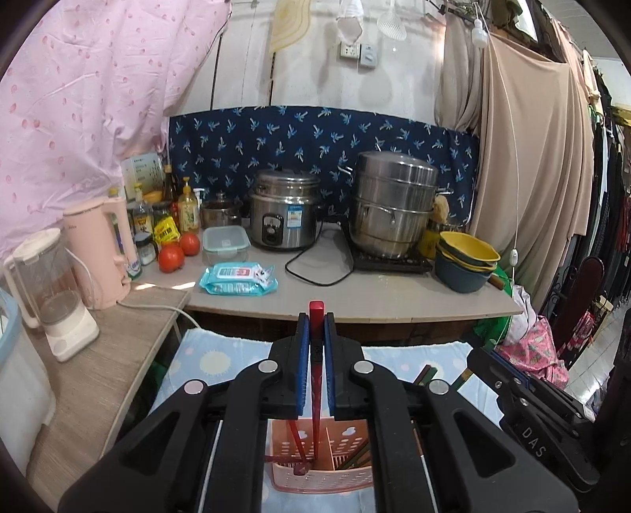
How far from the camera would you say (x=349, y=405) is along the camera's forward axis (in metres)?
0.067

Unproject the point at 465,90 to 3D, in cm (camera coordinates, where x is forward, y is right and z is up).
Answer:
(76.9, 69.8, 77.3)

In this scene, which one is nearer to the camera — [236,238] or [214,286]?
[214,286]

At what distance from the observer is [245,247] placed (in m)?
0.701

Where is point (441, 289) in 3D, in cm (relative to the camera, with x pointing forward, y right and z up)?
(71.2, 40.6, -10.7)

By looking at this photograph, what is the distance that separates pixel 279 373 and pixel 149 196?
0.991m

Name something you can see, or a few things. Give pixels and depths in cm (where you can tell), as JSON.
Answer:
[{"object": "rice cooker", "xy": [284, 213], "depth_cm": 75.3}, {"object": "pink perforated utensil basket", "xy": [287, 469]}, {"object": "counter", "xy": [355, 292], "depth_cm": 65.8}, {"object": "red chopstick", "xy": [315, 379]}, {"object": "pink kettle", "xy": [102, 248]}]

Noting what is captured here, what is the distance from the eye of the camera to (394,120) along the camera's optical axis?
87.8 cm

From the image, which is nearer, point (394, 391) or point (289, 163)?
point (394, 391)

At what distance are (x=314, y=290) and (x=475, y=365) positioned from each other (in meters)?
0.524

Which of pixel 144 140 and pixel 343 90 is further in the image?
pixel 343 90

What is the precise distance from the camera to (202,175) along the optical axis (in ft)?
3.259

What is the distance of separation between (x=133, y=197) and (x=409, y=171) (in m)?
0.983

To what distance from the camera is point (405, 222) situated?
2.270ft

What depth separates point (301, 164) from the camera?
0.966 m

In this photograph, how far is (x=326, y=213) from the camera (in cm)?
110.8

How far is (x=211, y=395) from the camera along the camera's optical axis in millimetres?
68

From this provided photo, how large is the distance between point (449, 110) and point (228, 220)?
1.144 metres
